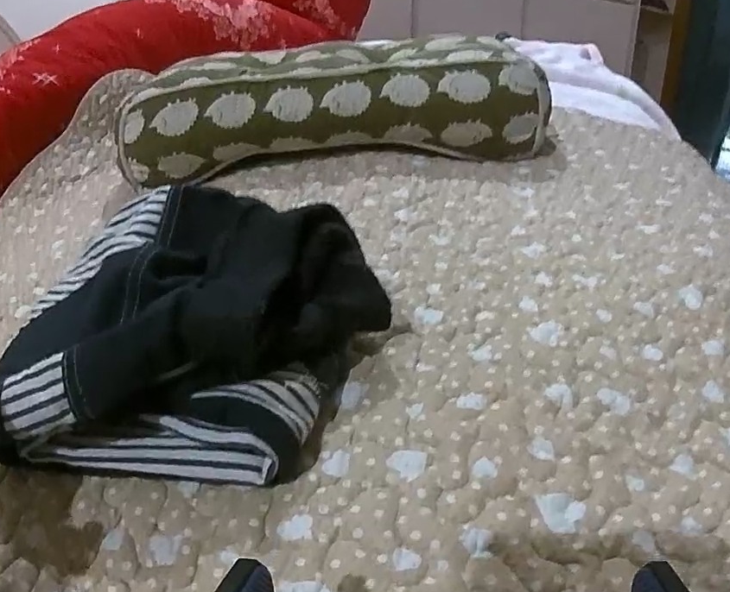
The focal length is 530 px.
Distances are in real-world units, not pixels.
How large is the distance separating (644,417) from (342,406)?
0.417 feet

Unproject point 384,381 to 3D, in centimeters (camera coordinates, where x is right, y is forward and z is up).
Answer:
(0.8, 22.6, -3.7)

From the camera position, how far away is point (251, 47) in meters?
0.920

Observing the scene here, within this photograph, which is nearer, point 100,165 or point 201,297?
point 201,297

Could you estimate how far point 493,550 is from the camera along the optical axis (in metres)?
0.154

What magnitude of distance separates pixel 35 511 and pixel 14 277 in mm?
271

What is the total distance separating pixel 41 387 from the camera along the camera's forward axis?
6.80 inches

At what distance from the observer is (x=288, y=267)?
0.716ft

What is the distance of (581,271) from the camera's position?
0.288 m

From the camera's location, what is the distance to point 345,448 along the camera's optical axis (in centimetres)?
19.6

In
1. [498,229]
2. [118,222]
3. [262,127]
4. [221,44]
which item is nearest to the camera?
[118,222]

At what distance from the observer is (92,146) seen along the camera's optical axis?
0.608 m

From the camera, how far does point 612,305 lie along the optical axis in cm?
25.5

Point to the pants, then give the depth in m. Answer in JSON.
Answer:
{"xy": [187, 336], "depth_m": 0.176}

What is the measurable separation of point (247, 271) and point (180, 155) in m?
0.291

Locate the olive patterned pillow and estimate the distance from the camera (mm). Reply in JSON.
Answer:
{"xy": [333, 103], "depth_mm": 439}

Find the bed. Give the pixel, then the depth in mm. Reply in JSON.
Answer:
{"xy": [593, 388], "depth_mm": 209}

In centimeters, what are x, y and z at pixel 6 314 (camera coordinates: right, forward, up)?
(-26.2, 32.4, 0.4)

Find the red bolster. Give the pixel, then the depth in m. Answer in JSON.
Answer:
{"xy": [56, 86], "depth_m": 0.566}

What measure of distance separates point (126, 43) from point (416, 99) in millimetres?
506

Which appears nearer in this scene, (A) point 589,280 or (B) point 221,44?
(A) point 589,280
